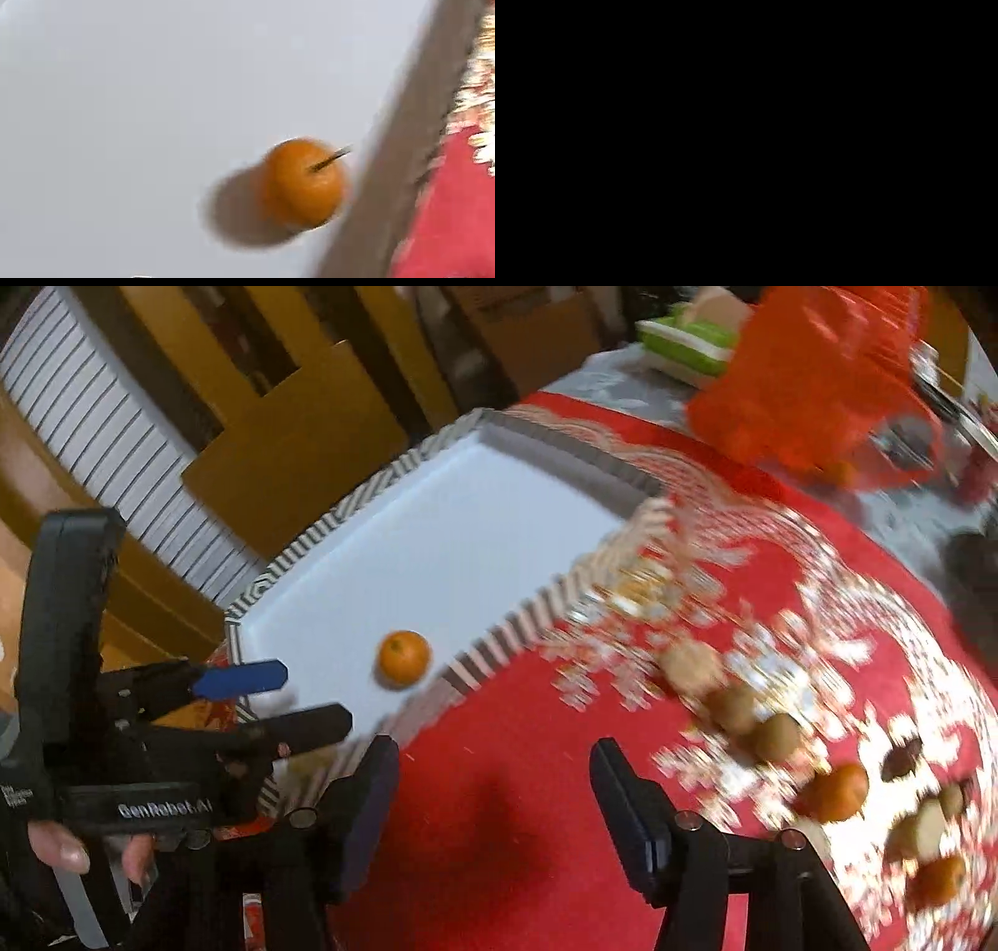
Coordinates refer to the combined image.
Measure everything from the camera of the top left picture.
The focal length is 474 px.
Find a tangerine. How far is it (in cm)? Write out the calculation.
Position in the image: (304, 193)
Opposite edges: (300, 231), (308, 139)
Size in pixels = √((308 − 300)² + (231 − 139)²) = 92 px
True size ≈ 3.3 cm
Distance from the camera = focal length × true size ÷ size in pixels = 474 × 3.3 ÷ 92 = 17.0 cm
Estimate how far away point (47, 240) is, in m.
0.167
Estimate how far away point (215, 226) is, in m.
0.181
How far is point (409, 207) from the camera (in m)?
0.169
